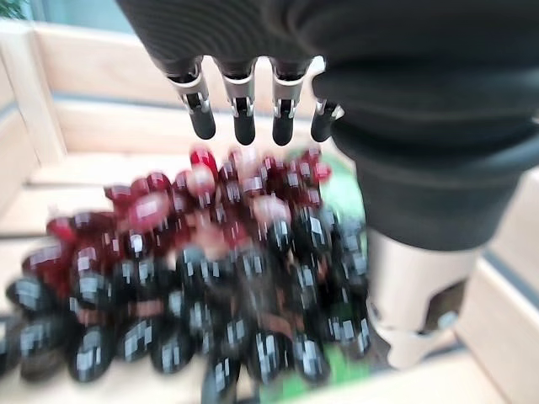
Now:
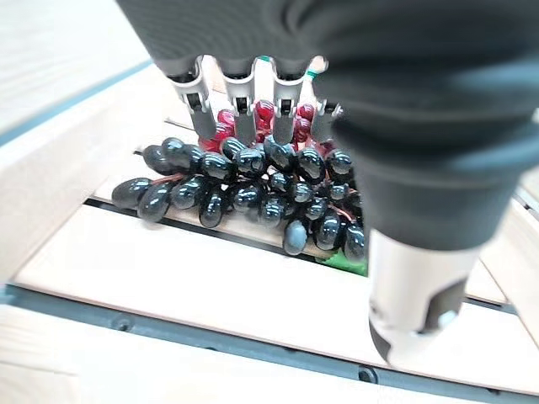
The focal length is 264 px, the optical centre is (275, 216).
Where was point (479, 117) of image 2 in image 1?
on the gripper
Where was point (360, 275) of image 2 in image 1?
[288, 400]
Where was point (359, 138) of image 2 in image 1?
on the gripper
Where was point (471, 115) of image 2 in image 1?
on the gripper
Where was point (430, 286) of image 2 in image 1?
on the gripper
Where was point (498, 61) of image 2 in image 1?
on the gripper
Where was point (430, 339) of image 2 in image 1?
on the gripper
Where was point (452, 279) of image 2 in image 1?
on the gripper
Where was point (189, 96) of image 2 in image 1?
on the gripper
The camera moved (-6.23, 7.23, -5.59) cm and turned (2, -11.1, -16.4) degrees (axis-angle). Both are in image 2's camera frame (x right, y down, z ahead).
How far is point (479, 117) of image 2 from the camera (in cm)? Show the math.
Match in image 1: it moves with the camera, so can't triangulate
Depth ≈ 4.7 cm
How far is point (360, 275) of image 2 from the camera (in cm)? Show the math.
Match in image 1: (288, 400)
Lens distortion: small
With the camera's turn undone = (288, 400) rotated by (-2, 11.1, 16.4) degrees = (284, 419)
Disparity in y = 419 − 275 = 144 px
Pixels from centre = 419 − 216 = 203 px
Depth = (focal length × move down − pixels from centre × move ahead) ÷ disparity = (264 × 7.23 − 203 × (-5.59)) ÷ 144 = (1908.72 − (-1134.77)) ÷ 144 = 3043.49 ÷ 144 = 21.1 cm
